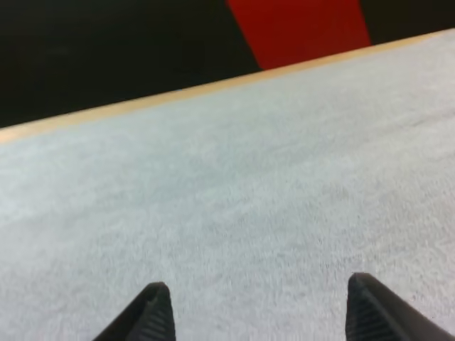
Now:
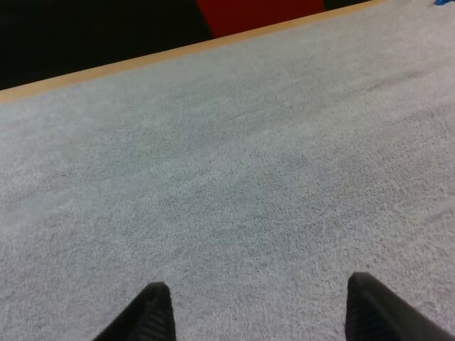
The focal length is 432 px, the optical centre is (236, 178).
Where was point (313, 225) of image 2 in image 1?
[352, 258]
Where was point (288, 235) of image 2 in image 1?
[327, 266]
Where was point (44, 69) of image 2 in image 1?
[101, 97]
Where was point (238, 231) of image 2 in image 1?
[277, 260]
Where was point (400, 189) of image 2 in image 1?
[442, 227]
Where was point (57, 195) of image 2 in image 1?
[109, 215]
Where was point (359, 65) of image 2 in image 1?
[403, 100]
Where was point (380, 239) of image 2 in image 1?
[420, 275]
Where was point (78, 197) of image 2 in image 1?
[128, 219]
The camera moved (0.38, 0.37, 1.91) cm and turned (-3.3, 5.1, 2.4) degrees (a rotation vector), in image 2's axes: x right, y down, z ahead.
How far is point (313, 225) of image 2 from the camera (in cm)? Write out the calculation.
Same point in image 1: (352, 258)
Lens distortion: small
With the camera's turn undone = (352, 258) rotated by (3.3, -5.1, -2.4) degrees = (313, 227)
Disparity in y = 227 − 225 = 2 px, too small to triangulate
Depth ≈ 41.9 cm
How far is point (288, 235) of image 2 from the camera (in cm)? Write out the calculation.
Same point in image 1: (327, 266)
Lens distortion: small
With the camera's turn undone = (327, 266) rotated by (3.3, -5.1, -2.4) degrees = (290, 236)
Disparity in x = 290 − 288 = 2 px, too small to triangulate
Depth ≈ 41.2 cm
